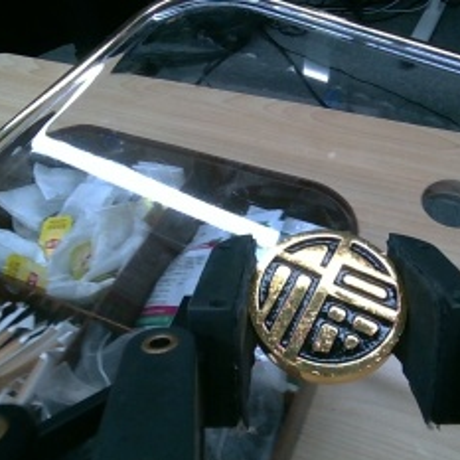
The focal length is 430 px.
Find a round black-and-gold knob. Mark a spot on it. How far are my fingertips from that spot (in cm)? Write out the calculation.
Where the fingertips would meet: at (319, 261), depth ≈ 11.2 cm
Round black-and-gold knob: at (324, 308), depth ≈ 8.8 cm
Ahead = object depth − fingertip depth = 8.8 − 11.2 = -2.4 cm
Right of the fingertips ≈ -0.1 cm
Down from the fingertips ≈ 0.8 cm
Straight-line distance = √(ahead² + right² + down²) = √((-2.4)² + (-0.1)² + 0.8²) = 2.5 cm
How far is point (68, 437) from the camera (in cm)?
6.2
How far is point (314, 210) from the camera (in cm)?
28.2
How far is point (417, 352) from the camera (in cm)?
8.2
